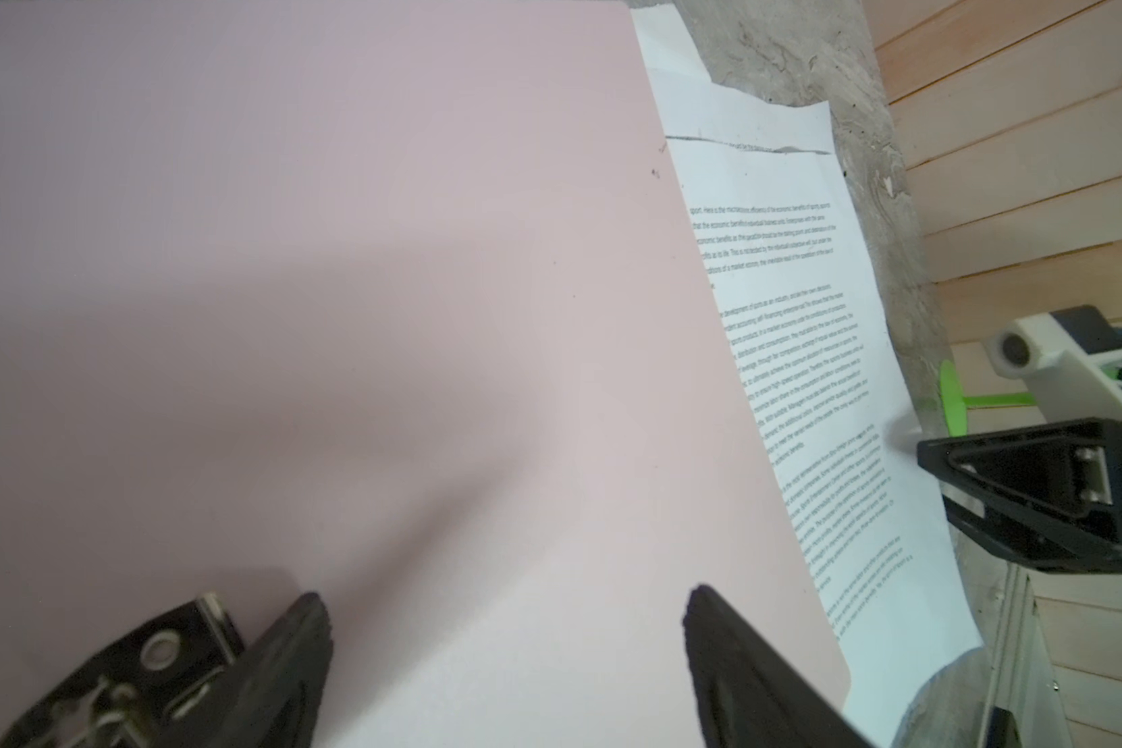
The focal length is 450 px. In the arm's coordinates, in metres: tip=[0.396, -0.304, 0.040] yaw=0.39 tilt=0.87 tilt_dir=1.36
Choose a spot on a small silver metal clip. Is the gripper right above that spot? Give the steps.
Small silver metal clip: at (180, 647)
Going straight down, the gripper lands at: (448, 592)
Offset right in the picture ≈ -0.055 m
Offset up in the picture ≈ -0.001 m
Picture right, in the arm's axes = (cos(yaw), sin(yaw)) = (cos(0.39), sin(0.39)) = (0.925, 0.380)
Picture up, in the arm's axes = (-sin(yaw), cos(yaw)) = (-0.380, 0.925)
Move = offset right × picture right + offset up × picture up = -0.055 × (0.925, 0.380) + (-0.001) × (-0.380, 0.925) = (-0.050, -0.022) m
Target = tip + move = (0.396, -0.304) + (-0.050, -0.022) = (0.346, -0.326) m
Length of the move = √((-0.050)² + (-0.022)²) = 0.055 m
Lined up (within 0.02 m)? 0.055 ≥ 0.02, so no
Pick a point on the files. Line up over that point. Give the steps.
Files: at (782, 330)
Going straight down, the gripper lands at: (448, 592)
Offset right in the picture ≈ 0.192 m
Offset up in the picture ≈ 0.092 m
Picture right, in the arm's axes = (cos(yaw), sin(yaw)) = (cos(0.39), sin(0.39)) = (0.925, 0.380)
Picture up, in the arm's axes = (-sin(yaw), cos(yaw)) = (-0.380, 0.925)
Move = offset right × picture right + offset up × picture up = 0.192 × (0.925, 0.380) + 0.092 × (-0.380, 0.925) = (0.143, 0.158) m
Target = tip + move = (0.396, -0.304) + (0.143, 0.158) = (0.539, -0.146) m
Length of the move = √(0.143² + 0.158²) = 0.213 m
Lined up before the move (within 0.02 m)? 0.213 ≥ 0.02, so no
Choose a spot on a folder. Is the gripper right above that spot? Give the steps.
Folder: at (290, 253)
Going straight down, the gripper lands at: (448, 592)
Offset right in the picture ≈ -0.044 m
Offset up in the picture ≈ 0.073 m
Picture right, in the arm's axes = (cos(yaw), sin(yaw)) = (cos(0.39), sin(0.39)) = (0.925, 0.380)
Picture up, in the arm's axes = (-sin(yaw), cos(yaw)) = (-0.380, 0.925)
Move = offset right × picture right + offset up × picture up = -0.044 × (0.925, 0.380) + 0.073 × (-0.380, 0.925) = (-0.068, 0.051) m
Target = tip + move = (0.396, -0.304) + (-0.068, 0.051) = (0.328, -0.253) m
Length of the move = √((-0.068)² + 0.051²) = 0.085 m
Lined up (within 0.02 m)? 0.085 ≥ 0.02, so no
